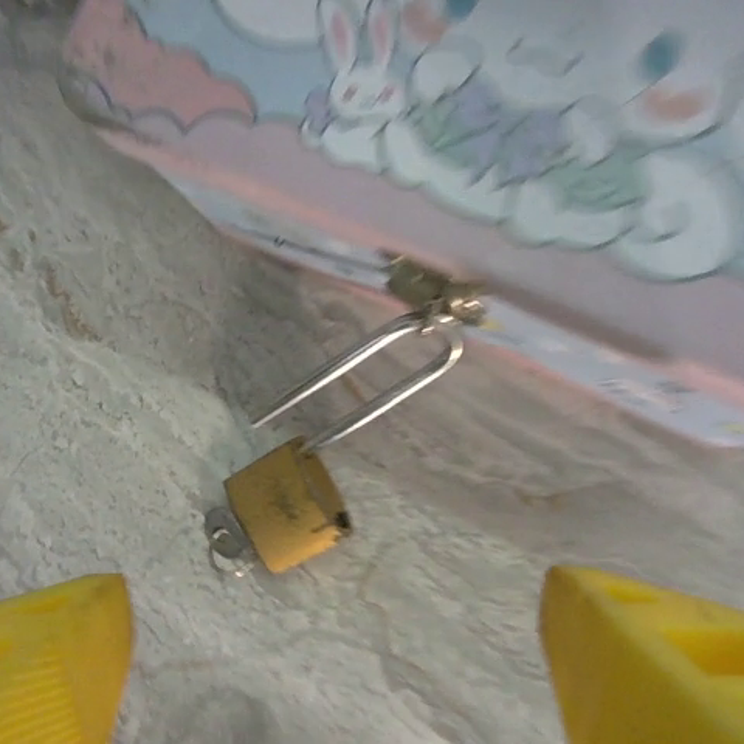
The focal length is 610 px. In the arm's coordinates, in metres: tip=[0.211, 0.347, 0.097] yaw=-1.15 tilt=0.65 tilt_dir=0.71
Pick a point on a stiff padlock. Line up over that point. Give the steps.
Stiff padlock: pixel (285, 524)
Spot straight below the gripper: (397, 547)
Offset right in the image ≈ -0.026 m
Offset up in the image ≈ 0.007 m
Image right, in the arm's axes = (cos(yaw), sin(yaw)) = (cos(-1.15), sin(-1.15)) = (0.408, -0.913)
Image up, in the arm's axes = (-sin(yaw), cos(yaw)) = (0.913, 0.408)
Move = offset right × image right + offset up × image up = -0.026 × (0.408, -0.913) + 0.007 × (0.913, 0.408) = (-0.004, 0.027) m
New position = tip + move = (0.211, 0.347) + (-0.004, 0.027) = (0.207, 0.374) m
Length of the move = √((-0.004)² + 0.027²) = 0.027 m
Lined up to begin with (within 0.02 m)? 0.027 ≥ 0.02, so no
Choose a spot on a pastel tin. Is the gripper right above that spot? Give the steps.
Pastel tin: pixel (530, 171)
Spot straight below the gripper: (397, 547)
Offset right in the image ≈ 0.035 m
Offset up in the image ≈ 0.069 m
Image right, in the arm's axes = (cos(yaw), sin(yaw)) = (cos(-1.15), sin(-1.15)) = (0.408, -0.913)
Image up, in the arm's axes = (-sin(yaw), cos(yaw)) = (0.913, 0.408)
Move = offset right × image right + offset up × image up = 0.035 × (0.408, -0.913) + 0.069 × (0.913, 0.408) = (0.077, -0.004) m
New position = tip + move = (0.211, 0.347) + (0.077, -0.004) = (0.288, 0.343) m
Length of the move = √(0.077² + (-0.004)²) = 0.077 m
Lined up (within 0.02 m)? 0.077 ≥ 0.02, so no
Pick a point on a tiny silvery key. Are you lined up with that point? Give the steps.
Tiny silvery key: pixel (225, 540)
Spot straight below the gripper: (397, 547)
Offset right in the image ≈ -0.048 m
Offset up in the image ≈ 0.003 m
Image right, in the arm's axes = (cos(yaw), sin(yaw)) = (cos(-1.15), sin(-1.15)) = (0.408, -0.913)
Image up, in the arm's axes = (-sin(yaw), cos(yaw)) = (0.913, 0.408)
Move = offset right × image right + offset up × image up = -0.048 × (0.408, -0.913) + 0.003 × (0.913, 0.408) = (-0.017, 0.045) m
New position = tip + move = (0.211, 0.347) + (-0.017, 0.045) = (0.194, 0.392) m
Length of the move = √((-0.017)² + 0.045²) = 0.048 m
Lined up (within 0.02 m)? 0.048 ≥ 0.02, so no
